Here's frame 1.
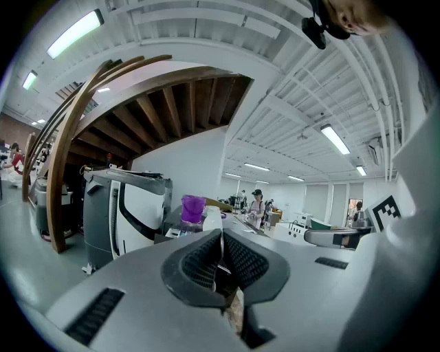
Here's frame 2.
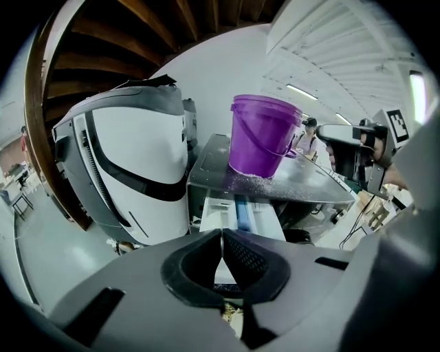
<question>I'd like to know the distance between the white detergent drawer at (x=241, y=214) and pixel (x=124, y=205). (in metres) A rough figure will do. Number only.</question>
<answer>0.5</answer>
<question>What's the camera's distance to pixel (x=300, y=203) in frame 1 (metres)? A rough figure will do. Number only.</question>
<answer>4.9</answer>
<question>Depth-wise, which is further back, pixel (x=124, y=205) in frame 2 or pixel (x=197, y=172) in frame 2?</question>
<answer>pixel (x=124, y=205) in frame 2</answer>
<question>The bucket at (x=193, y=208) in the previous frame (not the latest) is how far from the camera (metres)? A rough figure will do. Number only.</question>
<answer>0.6</answer>
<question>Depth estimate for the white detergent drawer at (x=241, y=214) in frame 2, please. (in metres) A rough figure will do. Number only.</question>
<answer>0.2</answer>
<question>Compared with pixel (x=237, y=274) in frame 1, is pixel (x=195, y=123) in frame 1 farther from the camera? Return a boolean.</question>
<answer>true</answer>
